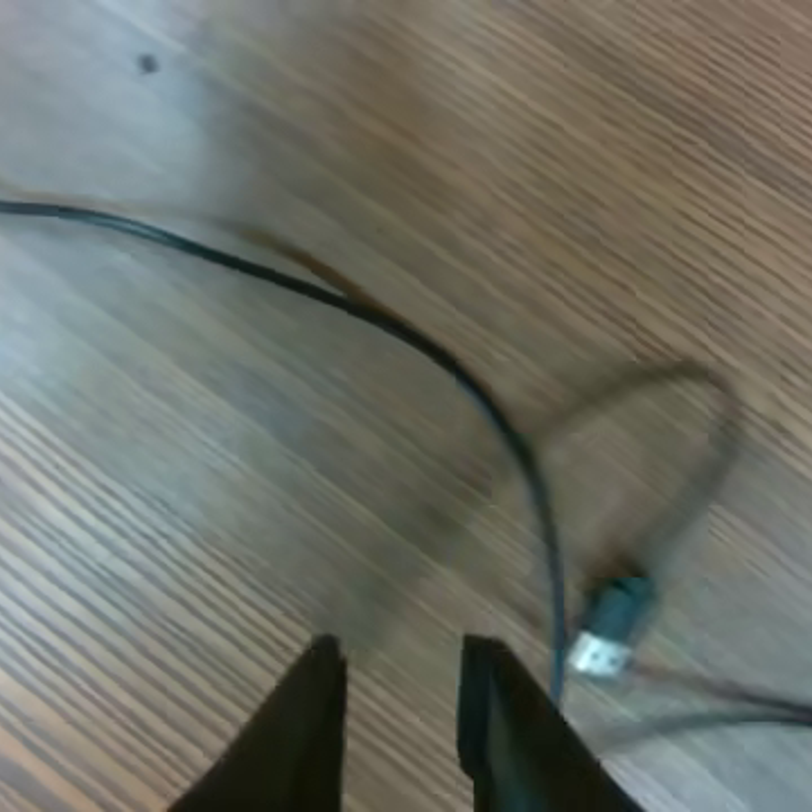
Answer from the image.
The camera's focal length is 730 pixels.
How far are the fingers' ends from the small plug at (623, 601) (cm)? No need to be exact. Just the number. 13
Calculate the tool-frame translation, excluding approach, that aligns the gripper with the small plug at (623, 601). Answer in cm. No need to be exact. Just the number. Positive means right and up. (6, -6)
